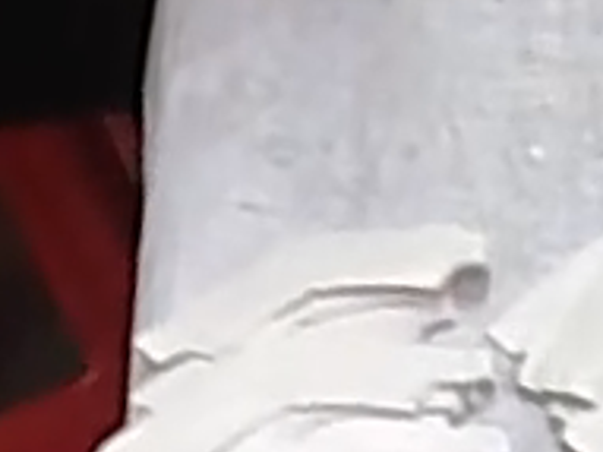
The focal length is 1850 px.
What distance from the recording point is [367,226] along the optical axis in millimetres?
643

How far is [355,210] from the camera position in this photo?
25.58 inches

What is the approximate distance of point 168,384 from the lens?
59.9 cm

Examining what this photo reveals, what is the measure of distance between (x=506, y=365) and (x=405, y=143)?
10.2 centimetres

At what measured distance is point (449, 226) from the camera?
637 mm

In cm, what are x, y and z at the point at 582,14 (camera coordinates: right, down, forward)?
(10.7, -8.1, 70.1)

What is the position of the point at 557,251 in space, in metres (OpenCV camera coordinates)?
(0.088, 0.009, 0.632)

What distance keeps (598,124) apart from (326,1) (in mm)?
122

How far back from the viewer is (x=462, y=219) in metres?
0.642

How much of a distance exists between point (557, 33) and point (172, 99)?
14.6 cm

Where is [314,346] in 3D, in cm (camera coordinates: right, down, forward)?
(0.4, 3.9, 60.8)

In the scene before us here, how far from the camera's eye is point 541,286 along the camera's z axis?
621 mm

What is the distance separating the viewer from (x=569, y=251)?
631mm

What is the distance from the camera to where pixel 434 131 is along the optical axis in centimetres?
66.7

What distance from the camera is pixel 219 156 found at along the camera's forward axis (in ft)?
2.190
